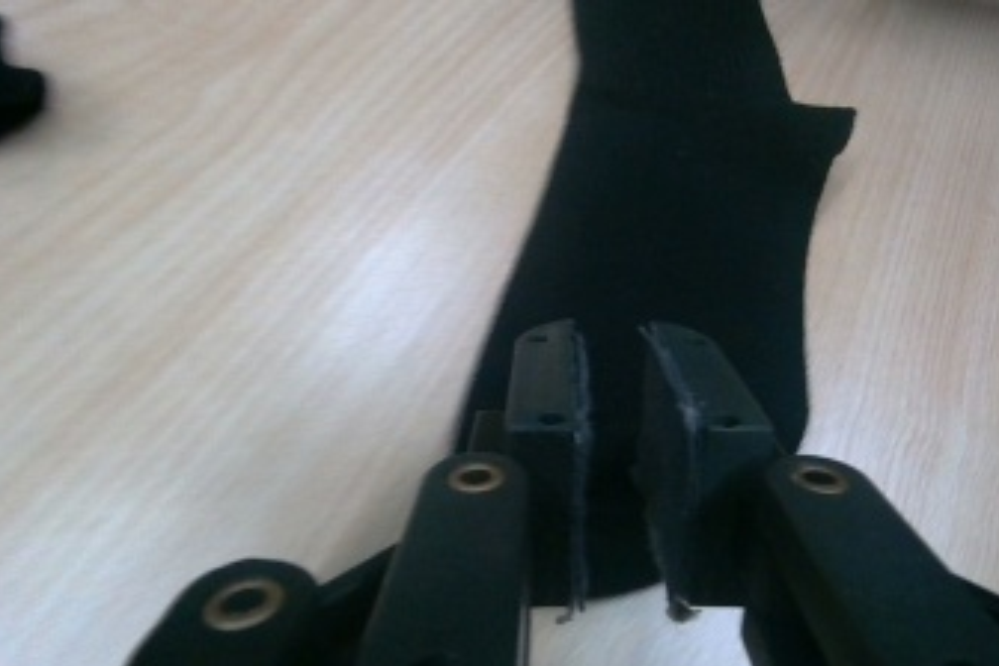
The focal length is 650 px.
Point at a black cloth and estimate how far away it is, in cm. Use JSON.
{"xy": [670, 230], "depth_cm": 19.1}
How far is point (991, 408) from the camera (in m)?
0.175
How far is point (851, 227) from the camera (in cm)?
20.4
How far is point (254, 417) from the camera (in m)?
0.148
